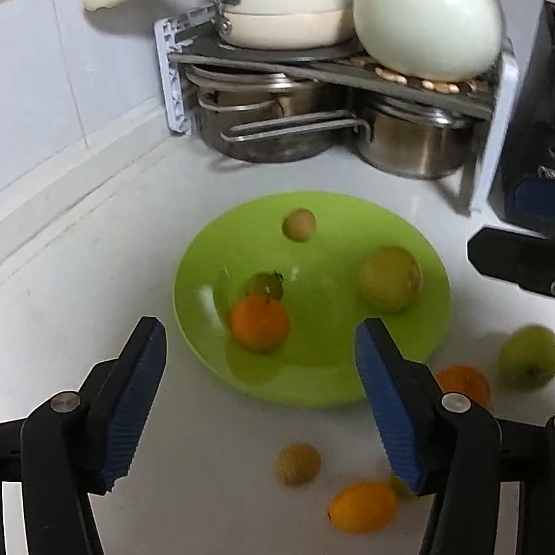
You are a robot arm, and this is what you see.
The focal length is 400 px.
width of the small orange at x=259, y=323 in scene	4 centimetres
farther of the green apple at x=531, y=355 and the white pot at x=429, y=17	the white pot
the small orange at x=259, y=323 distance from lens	26 centimetres
